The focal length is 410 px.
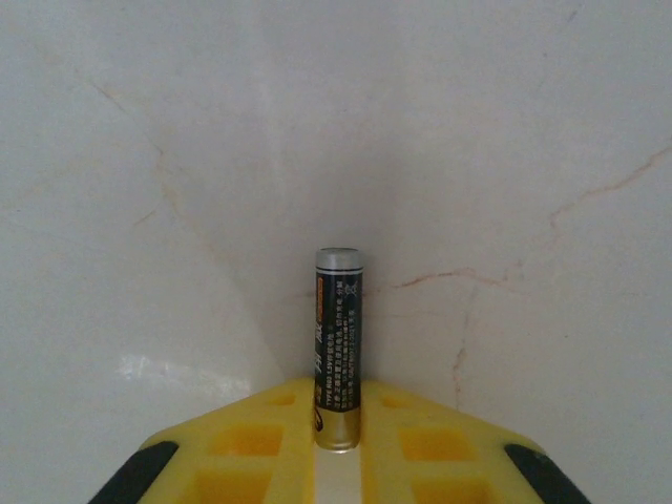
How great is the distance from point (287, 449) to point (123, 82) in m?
0.08

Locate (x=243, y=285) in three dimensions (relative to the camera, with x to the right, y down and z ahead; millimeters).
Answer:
(-20, 7, 92)

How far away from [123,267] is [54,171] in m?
0.03

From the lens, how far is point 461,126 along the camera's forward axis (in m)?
0.08

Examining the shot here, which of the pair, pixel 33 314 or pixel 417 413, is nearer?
pixel 417 413

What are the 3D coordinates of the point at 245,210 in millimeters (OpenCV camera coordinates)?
(-19, -9, 90)

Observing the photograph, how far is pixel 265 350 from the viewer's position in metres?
0.09

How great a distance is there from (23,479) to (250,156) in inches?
3.90

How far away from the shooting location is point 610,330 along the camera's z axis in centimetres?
8.6

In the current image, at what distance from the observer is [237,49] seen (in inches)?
3.38

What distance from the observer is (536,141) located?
8.3 cm

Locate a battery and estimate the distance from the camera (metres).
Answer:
[338,314], 0.082 metres

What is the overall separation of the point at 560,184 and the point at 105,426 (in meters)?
0.12

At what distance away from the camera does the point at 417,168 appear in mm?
86

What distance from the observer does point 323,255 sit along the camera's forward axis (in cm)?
8.3

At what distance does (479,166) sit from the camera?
0.09 m
